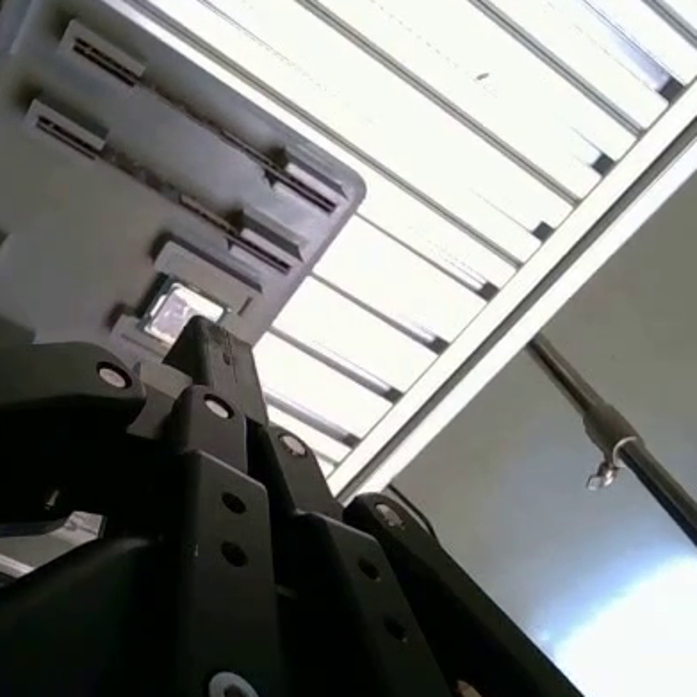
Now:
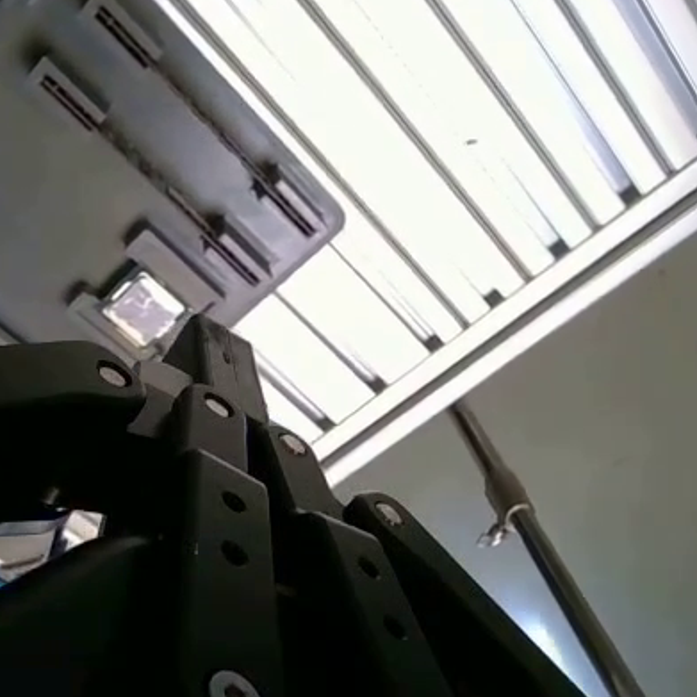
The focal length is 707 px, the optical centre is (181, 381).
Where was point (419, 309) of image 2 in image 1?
[465, 259]
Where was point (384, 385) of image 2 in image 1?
[445, 345]
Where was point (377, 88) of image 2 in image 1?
[369, 47]
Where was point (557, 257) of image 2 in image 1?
[603, 173]
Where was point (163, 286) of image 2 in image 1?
[197, 292]
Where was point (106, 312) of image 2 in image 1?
[148, 329]
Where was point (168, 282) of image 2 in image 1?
[202, 287]
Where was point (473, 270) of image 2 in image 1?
[514, 207]
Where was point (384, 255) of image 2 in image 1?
[415, 213]
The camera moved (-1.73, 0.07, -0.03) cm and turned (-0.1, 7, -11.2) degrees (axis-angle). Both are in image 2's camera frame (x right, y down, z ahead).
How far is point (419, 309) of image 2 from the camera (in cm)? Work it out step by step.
In image 1: (465, 259)
Lens distortion: small
Without the rotation = (465, 259) rotated by (0.1, -7, 11.2) degrees = (387, 310)
Disparity in x = 387 − 419 = -32 px
Pixels from centre = 387 − 181 = 206 px
Depth = (focal length × move right − pixels from centre × move ahead) ÷ disparity = (707 × (-1.73) − 206 × (-0.03)) ÷ (-32) = (-1223.11 − (-6.18)) ÷ (-32) = -1216.93 ÷ (-32) = 38.0 cm
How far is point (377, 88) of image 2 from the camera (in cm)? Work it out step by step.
In image 1: (369, 47)
Lens distortion: small
Without the rotation = (369, 47) rotated by (0.1, -7, 11.2) degrees = (339, 89)
Disparity in x = 339 − 377 = -38 px
Pixels from centre = 339 − 181 = 158 px
Depth = (focal length × move right − pixels from centre × move ahead) ÷ disparity = (707 × (-1.73) − 158 × (-0.03)) ÷ (-38) = (-1223.11 − (-4.74)) ÷ (-38) = -1218.37 ÷ (-38) = 32.1 cm
